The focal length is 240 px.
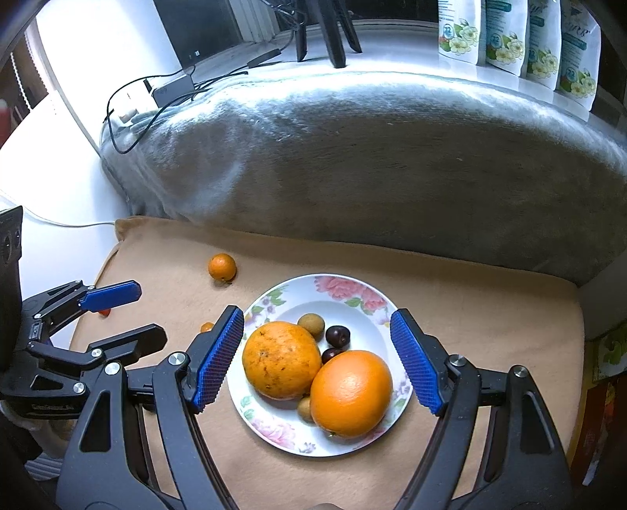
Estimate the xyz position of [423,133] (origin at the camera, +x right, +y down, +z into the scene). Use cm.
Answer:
(7.3, -7.7, 13.8)

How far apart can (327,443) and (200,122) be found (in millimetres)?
317

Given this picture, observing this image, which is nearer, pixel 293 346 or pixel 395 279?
pixel 293 346

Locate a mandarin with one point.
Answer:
(221,266)

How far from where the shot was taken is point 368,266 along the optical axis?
0.259 metres

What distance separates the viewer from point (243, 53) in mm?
529

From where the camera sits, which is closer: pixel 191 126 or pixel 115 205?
pixel 191 126

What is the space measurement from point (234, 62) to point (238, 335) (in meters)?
0.612

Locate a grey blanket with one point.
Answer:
(372, 165)

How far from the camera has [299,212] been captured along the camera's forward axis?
9.39 inches

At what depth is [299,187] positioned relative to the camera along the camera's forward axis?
0.210 m

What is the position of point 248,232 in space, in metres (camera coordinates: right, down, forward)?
(-0.087, -0.020, 0.309)

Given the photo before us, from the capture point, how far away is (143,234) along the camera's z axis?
0.404 meters

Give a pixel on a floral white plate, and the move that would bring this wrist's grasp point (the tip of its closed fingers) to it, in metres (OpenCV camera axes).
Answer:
(376, 313), offset (0.057, 0.025, 0.087)

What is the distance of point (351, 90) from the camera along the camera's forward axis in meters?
0.138

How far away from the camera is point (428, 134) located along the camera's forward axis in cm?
13.7

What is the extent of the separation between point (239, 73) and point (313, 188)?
25.4cm

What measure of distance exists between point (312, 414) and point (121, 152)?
0.375 metres

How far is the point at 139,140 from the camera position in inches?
8.65

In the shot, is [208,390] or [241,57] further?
[241,57]
